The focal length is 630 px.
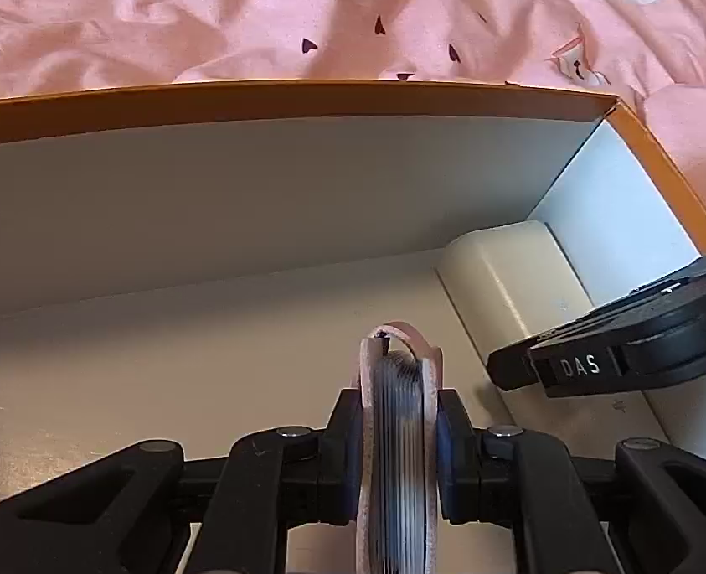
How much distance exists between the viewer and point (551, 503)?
0.254 feet

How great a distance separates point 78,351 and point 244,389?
0.233ft

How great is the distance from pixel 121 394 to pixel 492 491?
0.182 meters

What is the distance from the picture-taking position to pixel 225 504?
0.260ft

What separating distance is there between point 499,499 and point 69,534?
0.212ft

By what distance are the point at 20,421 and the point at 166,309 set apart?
3.11 inches

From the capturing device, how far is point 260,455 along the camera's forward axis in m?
0.094

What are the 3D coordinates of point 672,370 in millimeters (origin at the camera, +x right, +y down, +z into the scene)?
(96, 27, 171)

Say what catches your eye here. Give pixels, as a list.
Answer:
- pink card holder [395, 451]
- orange-rimmed box [270, 95]

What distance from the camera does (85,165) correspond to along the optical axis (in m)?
0.188

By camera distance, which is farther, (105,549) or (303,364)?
(303,364)

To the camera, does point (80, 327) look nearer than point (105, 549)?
No

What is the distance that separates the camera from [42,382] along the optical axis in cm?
22.8

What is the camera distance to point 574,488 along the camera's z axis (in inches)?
3.18

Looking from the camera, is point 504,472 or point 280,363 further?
point 280,363

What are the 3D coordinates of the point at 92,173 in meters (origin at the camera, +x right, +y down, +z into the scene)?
(-0.087, -0.036, 0.192)

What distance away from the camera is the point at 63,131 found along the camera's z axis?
174mm

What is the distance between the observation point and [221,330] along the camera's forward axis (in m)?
0.260
